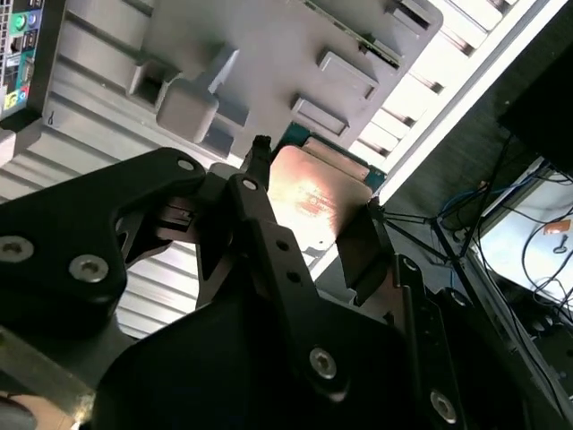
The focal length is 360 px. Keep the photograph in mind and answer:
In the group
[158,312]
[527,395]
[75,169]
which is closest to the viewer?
[527,395]

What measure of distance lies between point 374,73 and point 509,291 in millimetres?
1633

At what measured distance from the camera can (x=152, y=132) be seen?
14.54 inches

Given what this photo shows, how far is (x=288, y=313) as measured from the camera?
0.225 feet

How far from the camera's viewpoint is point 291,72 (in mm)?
326

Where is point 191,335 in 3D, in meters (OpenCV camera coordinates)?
(-0.017, 0.022, 0.064)

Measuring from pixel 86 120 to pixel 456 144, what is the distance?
123.6 centimetres

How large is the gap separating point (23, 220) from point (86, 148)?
0.363 metres

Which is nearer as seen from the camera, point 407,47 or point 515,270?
point 407,47

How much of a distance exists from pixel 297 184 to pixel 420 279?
0.057 meters

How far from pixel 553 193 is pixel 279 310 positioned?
1471mm

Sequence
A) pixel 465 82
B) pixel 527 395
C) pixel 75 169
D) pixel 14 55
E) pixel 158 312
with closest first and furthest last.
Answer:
1. pixel 527 395
2. pixel 14 55
3. pixel 465 82
4. pixel 75 169
5. pixel 158 312

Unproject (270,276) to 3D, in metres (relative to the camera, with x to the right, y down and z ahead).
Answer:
(-0.003, 0.013, 0.076)

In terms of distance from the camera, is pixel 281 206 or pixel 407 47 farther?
pixel 407 47

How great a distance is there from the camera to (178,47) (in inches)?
12.43

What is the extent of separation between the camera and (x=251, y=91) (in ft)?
1.106

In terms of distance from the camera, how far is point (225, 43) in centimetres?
31.3

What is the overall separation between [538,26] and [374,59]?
0.152 meters

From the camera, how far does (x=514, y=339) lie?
1.008 m

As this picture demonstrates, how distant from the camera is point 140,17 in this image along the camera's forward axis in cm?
30.8

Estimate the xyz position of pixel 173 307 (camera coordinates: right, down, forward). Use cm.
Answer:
(-16.6, 14.0, 52.8)

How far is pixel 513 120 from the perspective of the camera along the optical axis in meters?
1.146

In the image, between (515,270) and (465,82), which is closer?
(465,82)
